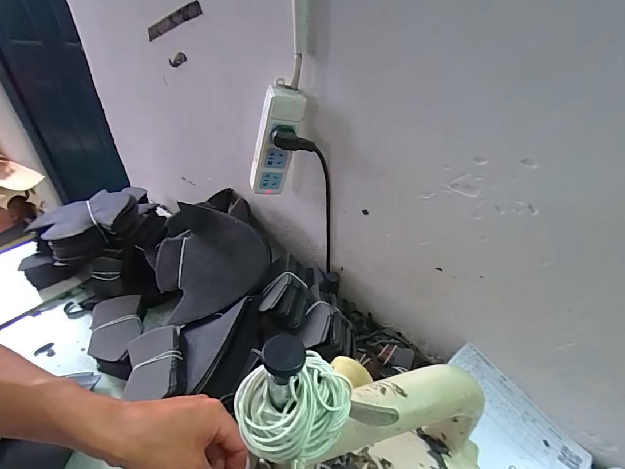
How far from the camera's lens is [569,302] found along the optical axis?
0.386 meters

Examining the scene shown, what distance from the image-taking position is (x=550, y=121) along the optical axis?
313 millimetres

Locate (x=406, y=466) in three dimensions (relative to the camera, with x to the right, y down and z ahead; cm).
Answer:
(9.1, 22.7, 32.7)

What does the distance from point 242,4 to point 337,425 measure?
0.465 metres

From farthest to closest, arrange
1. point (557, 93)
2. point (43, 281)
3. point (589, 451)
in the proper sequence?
point (43, 281) → point (589, 451) → point (557, 93)

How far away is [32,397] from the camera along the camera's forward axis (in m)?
0.254

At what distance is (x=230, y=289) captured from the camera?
542 mm

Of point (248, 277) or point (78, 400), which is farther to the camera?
point (248, 277)

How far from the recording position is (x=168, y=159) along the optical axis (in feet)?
2.913

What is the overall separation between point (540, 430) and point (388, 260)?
1.022 ft

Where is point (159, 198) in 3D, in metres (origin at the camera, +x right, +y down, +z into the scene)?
(-0.443, -0.103, 0.967)

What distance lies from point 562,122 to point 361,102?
8.68 inches

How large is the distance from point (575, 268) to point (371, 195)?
0.843ft

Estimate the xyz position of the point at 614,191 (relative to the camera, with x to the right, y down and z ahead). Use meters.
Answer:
(0.287, -0.041, 0.318)

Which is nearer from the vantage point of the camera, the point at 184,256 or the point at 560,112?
the point at 560,112

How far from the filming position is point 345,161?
0.500 m

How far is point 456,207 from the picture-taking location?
41.6 cm

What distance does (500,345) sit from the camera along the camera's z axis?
0.472 metres

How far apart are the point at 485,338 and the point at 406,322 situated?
0.122m

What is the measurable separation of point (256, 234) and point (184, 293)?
15.2cm

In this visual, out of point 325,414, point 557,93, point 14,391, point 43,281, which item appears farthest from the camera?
point 43,281

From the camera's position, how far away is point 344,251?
564mm

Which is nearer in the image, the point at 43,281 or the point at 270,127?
the point at 270,127
